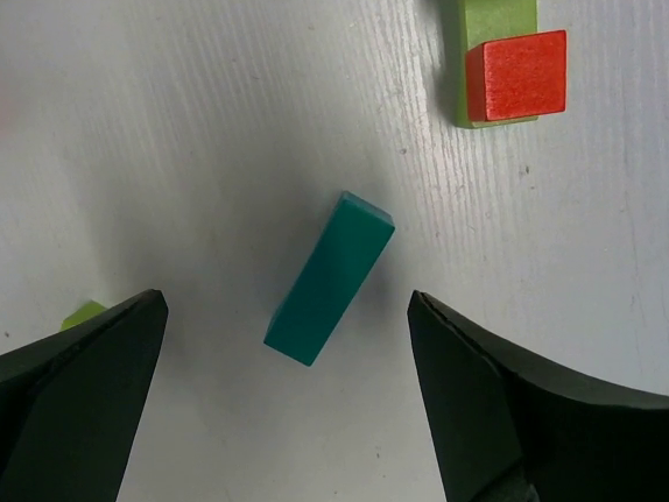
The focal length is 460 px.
**Question:** Planning a pinch grasp: is the teal bar near (358,231) narrower than the 13 millimetres finger gap?
A. No
B. Yes
**Answer:** A

**Question:** The teal bar near (358,231) — how long is it?
A. 44 millimetres
B. 231 millimetres
C. 133 millimetres
D. 76 millimetres
**Answer:** D

